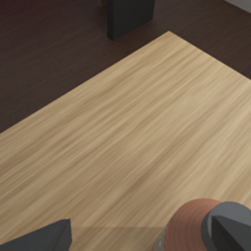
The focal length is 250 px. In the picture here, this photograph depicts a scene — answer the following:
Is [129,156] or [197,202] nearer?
[197,202]

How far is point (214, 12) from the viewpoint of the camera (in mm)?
1860

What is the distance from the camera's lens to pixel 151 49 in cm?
40.3

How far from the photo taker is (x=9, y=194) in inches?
10.14

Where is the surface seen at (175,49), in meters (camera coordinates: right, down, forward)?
(0.081, -0.124, 0.406)

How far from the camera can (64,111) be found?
0.322 m

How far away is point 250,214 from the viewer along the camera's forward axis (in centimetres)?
13.5

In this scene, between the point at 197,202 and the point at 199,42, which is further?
the point at 199,42

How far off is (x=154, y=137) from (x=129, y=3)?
139.1 centimetres

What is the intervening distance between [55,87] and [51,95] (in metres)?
0.062

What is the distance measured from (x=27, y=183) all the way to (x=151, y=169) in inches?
5.24

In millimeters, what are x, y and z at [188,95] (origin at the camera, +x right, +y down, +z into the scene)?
(88, -42, 348)

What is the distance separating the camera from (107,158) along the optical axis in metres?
0.287

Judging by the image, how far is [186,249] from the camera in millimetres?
147

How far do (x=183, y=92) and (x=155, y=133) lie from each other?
0.084 meters

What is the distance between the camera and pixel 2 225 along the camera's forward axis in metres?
0.240

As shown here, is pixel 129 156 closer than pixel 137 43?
Yes

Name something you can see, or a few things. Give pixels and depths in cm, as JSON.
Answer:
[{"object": "bottle", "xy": [197, 229], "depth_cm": 14.6}]
